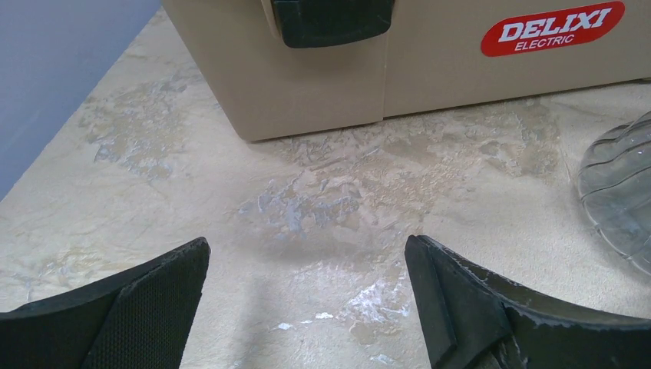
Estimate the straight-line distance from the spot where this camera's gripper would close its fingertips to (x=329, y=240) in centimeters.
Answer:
5.4

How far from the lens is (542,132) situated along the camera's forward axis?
9.09 inches

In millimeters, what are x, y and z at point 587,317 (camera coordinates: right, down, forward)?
(49, 24, 62)

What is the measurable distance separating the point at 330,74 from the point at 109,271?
18.2 centimetres

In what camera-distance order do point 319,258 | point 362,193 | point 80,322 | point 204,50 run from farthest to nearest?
1. point 362,193
2. point 319,258
3. point 204,50
4. point 80,322

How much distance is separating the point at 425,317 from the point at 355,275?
0.068 meters

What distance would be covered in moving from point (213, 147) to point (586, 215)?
25.3 cm

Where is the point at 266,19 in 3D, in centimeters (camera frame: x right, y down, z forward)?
(-3.1, -8.1, 15.9)

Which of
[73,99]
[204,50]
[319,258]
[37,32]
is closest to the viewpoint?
[204,50]

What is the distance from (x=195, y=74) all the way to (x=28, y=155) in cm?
14.5

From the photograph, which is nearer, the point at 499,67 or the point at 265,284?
the point at 265,284

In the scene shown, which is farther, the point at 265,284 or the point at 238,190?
the point at 238,190

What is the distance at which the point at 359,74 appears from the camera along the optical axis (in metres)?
0.200

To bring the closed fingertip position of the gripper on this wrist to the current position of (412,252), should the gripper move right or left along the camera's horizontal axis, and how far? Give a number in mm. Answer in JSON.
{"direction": "right", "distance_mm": 43}

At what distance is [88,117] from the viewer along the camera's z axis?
28.3cm

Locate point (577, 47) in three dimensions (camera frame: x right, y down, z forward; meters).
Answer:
(0.156, -0.089, 0.207)

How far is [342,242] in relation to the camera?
20.0 centimetres

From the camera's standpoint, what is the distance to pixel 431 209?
8.14 inches

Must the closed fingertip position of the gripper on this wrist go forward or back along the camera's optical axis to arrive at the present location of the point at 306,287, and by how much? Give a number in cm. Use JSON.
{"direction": "forward", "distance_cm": 3.9}

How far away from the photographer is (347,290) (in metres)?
0.185

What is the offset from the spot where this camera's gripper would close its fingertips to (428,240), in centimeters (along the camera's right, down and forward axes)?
(4.9, -0.2, -1.1)

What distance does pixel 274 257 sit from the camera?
19.9cm

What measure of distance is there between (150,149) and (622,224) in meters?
0.306

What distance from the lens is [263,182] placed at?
0.752ft

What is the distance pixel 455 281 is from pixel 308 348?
10.5 centimetres

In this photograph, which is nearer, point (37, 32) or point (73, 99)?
point (37, 32)

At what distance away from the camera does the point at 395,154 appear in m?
0.232
